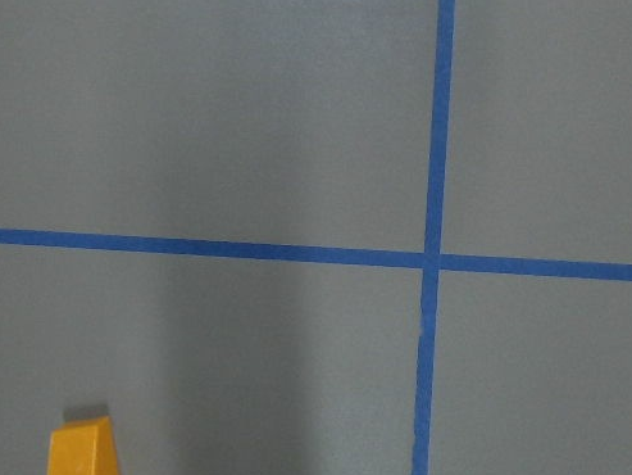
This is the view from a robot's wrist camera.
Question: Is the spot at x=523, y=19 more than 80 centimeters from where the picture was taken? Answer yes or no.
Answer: no

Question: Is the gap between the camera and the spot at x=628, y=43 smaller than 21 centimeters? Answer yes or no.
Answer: no

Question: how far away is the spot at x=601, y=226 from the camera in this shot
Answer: 36.5 centimeters

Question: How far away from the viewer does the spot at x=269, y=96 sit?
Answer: 37.1 centimeters

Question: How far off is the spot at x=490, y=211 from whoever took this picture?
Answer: 36.7 centimeters

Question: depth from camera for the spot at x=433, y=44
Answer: 36.6 centimeters

